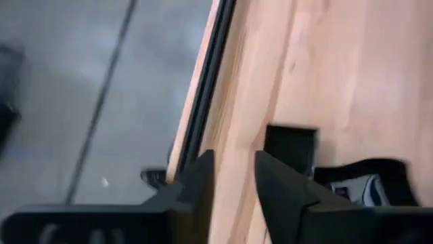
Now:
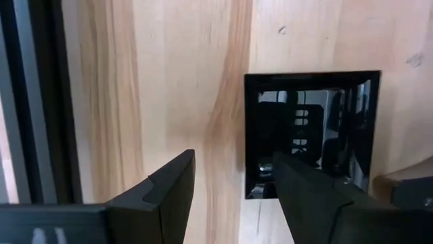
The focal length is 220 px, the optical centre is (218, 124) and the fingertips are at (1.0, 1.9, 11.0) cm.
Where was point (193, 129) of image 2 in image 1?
[245, 144]
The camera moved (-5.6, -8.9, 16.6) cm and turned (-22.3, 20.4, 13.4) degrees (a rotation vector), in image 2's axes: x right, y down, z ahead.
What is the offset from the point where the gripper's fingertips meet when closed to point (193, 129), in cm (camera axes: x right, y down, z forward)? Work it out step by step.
In image 1: (245, 144)
Lens distortion: small
With the camera's turn undone = (245, 144) rotated by (22.3, -20.4, -13.4) degrees = (158, 58)
Shift in y = 58 - 129 = -71 px
Pixels from centre = 58 - 124 = -66 px
Depth = (focal length · move down - pixels from centre · move ahead) / shift = (220 · (-8.9) - (-66) · 16.6) / (-71) = (-1958 - (-1095.6)) / (-71) = -862.4 / (-71) = 12.1 cm
Right of the camera = (x - centre x) · depth / focal length = (193 - 218) · 12.1 / 220 = -1.4 cm
Down from the camera = (y - centre y) · depth / focal length = (129 - 124) · 12.1 / 220 = 0.3 cm
From the fingertips = (right, down, depth) - fingertips = (-1.4, 0.3, 12.1) - (1.0, 1.9, 11.0) = (-2.4, -1.6, 1.1) cm
Would closing now pinch that exact spot? no
